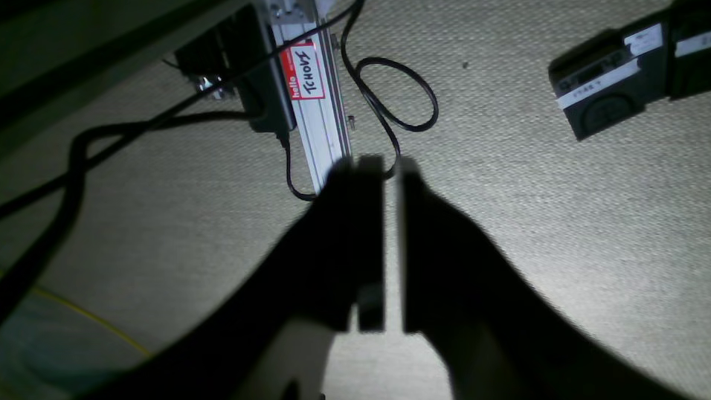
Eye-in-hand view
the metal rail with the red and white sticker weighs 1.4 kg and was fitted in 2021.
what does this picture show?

a close-up view past a dark gripper of a grey surface with a metal rail, black cables and some black labelled parts.

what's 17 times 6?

it's 102

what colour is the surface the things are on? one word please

grey

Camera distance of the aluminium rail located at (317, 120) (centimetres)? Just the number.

59.7

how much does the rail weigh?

1.4 kg

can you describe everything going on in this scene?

a dark gripper, blurry because it's so close, reaches in from the bottom over a plain greyish surface. near the top there's a silver metal rail with a red and white sticker, next to a black device and some loose black cables. a couple of black parts with white labels sit at the top right, and something greenish and out of focus is in the bottom left corner.

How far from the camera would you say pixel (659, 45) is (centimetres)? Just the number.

45.0

